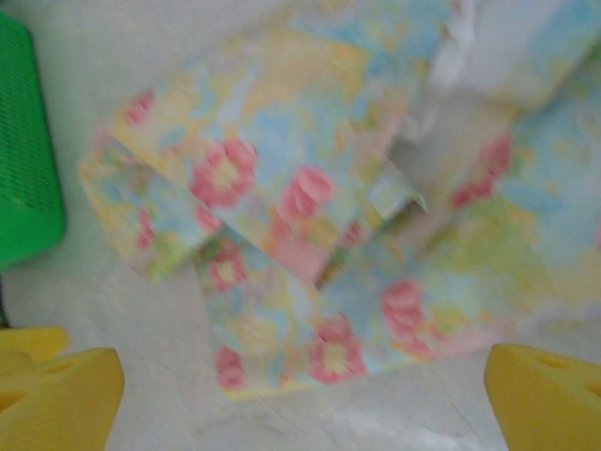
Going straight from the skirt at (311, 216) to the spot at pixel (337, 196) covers 0.8 in.
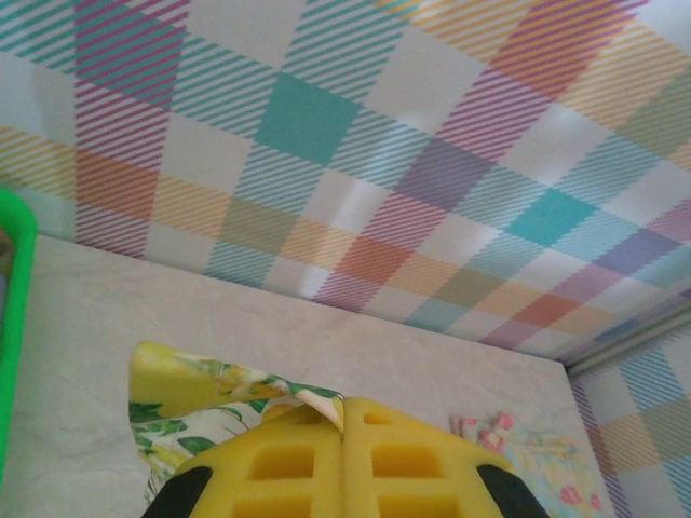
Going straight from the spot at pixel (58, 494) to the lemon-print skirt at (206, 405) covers 17.6 in.
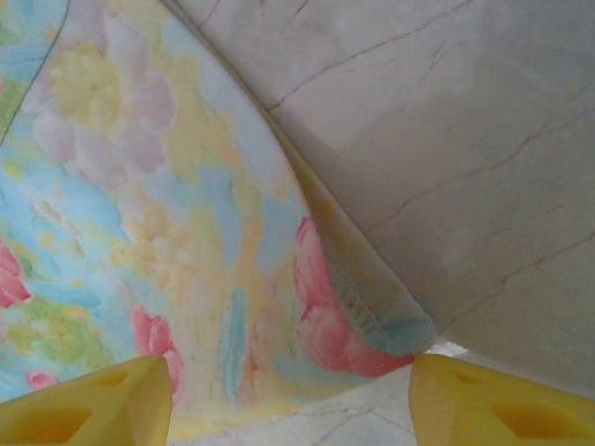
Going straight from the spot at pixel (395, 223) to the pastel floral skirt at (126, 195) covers 3.1 in.
